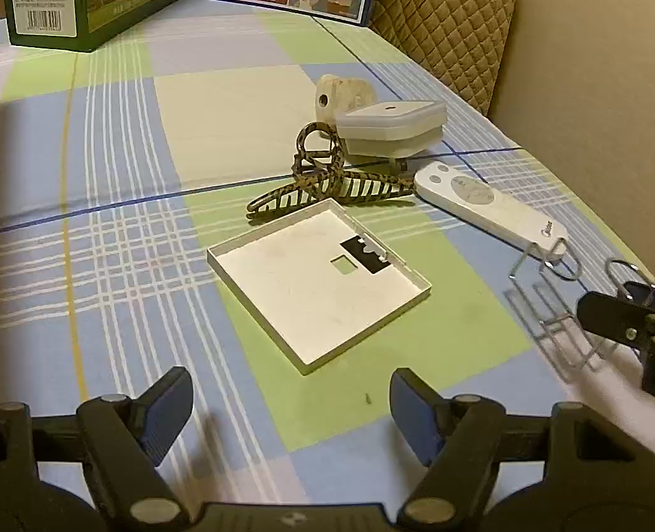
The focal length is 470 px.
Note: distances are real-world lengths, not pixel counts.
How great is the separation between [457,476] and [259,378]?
145 mm

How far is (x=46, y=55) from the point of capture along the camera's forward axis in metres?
0.396

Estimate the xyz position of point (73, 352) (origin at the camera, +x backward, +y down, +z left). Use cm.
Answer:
(-19.3, 4.1, 11.7)

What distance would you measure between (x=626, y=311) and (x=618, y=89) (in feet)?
2.458

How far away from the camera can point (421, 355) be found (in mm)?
229

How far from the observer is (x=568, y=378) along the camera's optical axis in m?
0.231

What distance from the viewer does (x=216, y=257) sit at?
0.250 meters

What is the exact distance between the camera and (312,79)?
426mm

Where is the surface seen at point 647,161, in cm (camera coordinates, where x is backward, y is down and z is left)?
(-68.7, -18.4, -58.0)

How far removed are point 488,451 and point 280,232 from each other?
8.25 inches

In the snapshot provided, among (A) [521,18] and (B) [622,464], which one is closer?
(B) [622,464]

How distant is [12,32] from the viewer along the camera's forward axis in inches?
15.53

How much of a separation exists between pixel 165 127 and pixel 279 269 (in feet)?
0.531

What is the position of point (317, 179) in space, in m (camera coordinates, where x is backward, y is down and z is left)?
(-0.295, -0.055, 0.006)

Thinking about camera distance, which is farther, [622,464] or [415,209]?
[415,209]

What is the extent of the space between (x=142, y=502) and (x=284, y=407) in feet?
0.461

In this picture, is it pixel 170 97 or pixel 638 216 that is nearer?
pixel 170 97

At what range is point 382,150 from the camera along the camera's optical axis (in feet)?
0.999

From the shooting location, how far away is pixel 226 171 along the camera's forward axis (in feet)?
0.995

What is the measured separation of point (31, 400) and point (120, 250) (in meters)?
0.099

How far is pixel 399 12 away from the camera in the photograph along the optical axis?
2.225 ft

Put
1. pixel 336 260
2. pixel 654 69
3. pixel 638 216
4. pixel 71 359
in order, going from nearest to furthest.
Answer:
pixel 71 359
pixel 336 260
pixel 654 69
pixel 638 216

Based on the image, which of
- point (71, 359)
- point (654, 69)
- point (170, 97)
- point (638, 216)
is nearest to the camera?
point (71, 359)
